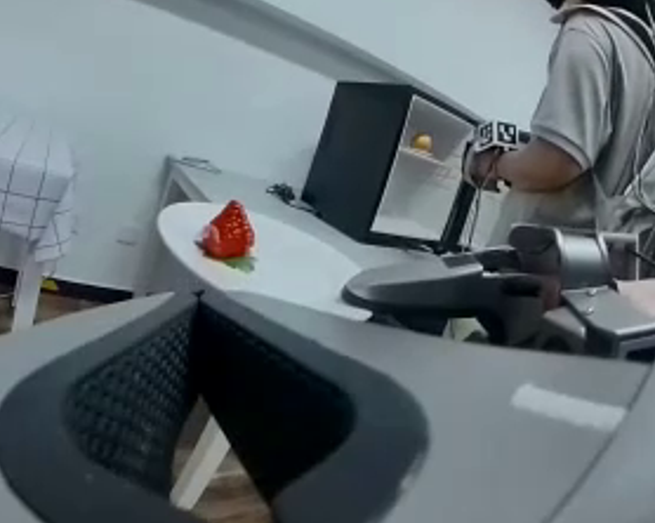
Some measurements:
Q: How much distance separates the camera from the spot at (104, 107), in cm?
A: Approx. 103.0 cm.
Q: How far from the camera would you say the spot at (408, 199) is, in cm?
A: Approx. 131.8 cm.
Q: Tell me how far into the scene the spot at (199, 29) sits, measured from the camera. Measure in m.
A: Approx. 1.097 m.
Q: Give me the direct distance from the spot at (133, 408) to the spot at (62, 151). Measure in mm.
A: Approx. 908 mm.
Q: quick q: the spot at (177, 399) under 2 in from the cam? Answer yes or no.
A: No.
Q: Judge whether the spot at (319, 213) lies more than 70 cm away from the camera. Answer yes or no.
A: Yes.
